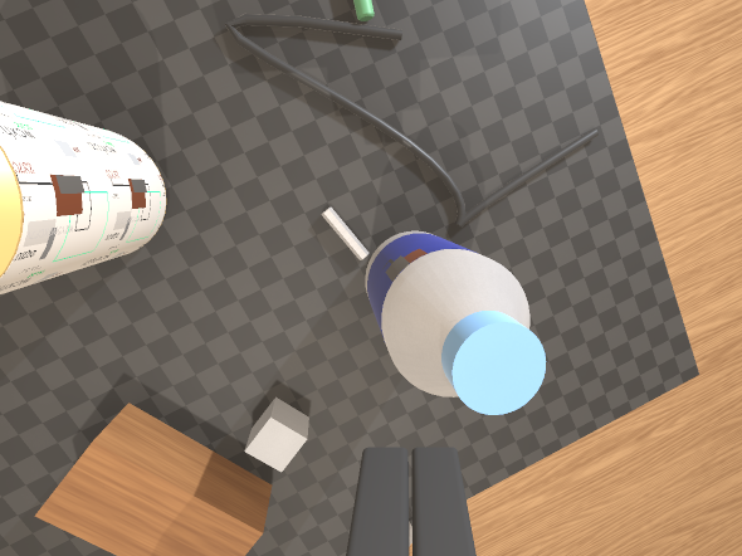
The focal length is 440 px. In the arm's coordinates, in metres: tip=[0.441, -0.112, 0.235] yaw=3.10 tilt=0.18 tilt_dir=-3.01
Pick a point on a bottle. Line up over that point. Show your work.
Bottle: at (455, 322)
Spot straight below the gripper: (355, 295)
Gap right in the image ≈ 0.026 m
Gap up in the image ≈ 0.018 m, after correcting for the viewing angle (in raw pixels, the point is below the landing spot)
Image right, in the arm's axes = (cos(yaw), sin(yaw)) = (cos(3.10), sin(3.10)) = (-0.999, 0.042)
Image up, in the arm's axes = (-sin(yaw), cos(yaw)) = (-0.042, -0.999)
Move = gap right * image right + gap up * image up = 0.026 * (-0.999, 0.042) + 0.018 * (-0.042, -0.999) = (-0.027, -0.017) m
Target = tip + move = (0.441, -0.112) + (-0.027, -0.017) = (0.414, -0.129) m
Length of the move = sqrt((-0.027)^2 + (-0.017)^2) = 0.032 m
Lined up already (within 0.02 m)? 0.032 >= 0.02, so no
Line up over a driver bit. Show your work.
Driver bit: at (345, 233)
Spot straight below the gripper: (355, 295)
Gap right in the image ≈ -0.006 m
Gap up in the image ≈ 0.038 m
Image right, in the arm's axes = (cos(yaw), sin(yaw)) = (cos(3.10), sin(3.10)) = (-0.999, 0.042)
Image up, in the arm's axes = (-sin(yaw), cos(yaw)) = (-0.042, -0.999)
Move = gap right * image right + gap up * image up = -0.006 * (-0.999, 0.042) + 0.038 * (-0.042, -0.999) = (0.004, -0.038) m
Target = tip + move = (0.441, -0.112) + (0.004, -0.038) = (0.445, -0.150) m
Length of the move = sqrt(0.004^2 + (-0.038)^2) = 0.038 m
Lined up already (within 0.02 m)? 0.038 >= 0.02, so no
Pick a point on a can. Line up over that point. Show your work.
Can: at (69, 196)
Spot straight below the gripper: (355, 295)
Gap right in the image ≈ -0.099 m
Gap up in the image ≈ 0.060 m
Image right, in the arm's axes = (cos(yaw), sin(yaw)) = (cos(3.10), sin(3.10)) = (-0.999, 0.042)
Image up, in the arm's axes = (-sin(yaw), cos(yaw)) = (-0.042, -0.999)
Move = gap right * image right + gap up * image up = -0.099 * (-0.999, 0.042) + 0.060 * (-0.042, -0.999) = (0.096, -0.064) m
Target = tip + move = (0.441, -0.112) + (0.096, -0.064) = (0.537, -0.176) m
Length of the move = sqrt(0.096^2 + (-0.064)^2) = 0.115 m
Lined up already (within 0.02 m)? 0.115 >= 0.02, so no
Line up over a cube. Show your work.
Cube: at (278, 434)
Spot straight below the gripper: (355, 295)
Gap right in the image ≈ -0.047 m
Gap up in the image ≈ -0.072 m
Image right, in the arm's axes = (cos(yaw), sin(yaw)) = (cos(3.10), sin(3.10)) = (-0.999, 0.042)
Image up, in the arm's axes = (-sin(yaw), cos(yaw)) = (-0.042, -0.999)
Move = gap right * image right + gap up * image up = -0.047 * (-0.999, 0.042) + (-0.072) * (-0.042, -0.999) = (0.050, 0.070) m
Target = tip + move = (0.441, -0.112) + (0.050, 0.070) = (0.491, -0.042) m
Length of the move = sqrt(0.050^2 + 0.070^2) = 0.086 m
Lined up already (within 0.02 m)? 0.086 >= 0.02, so no
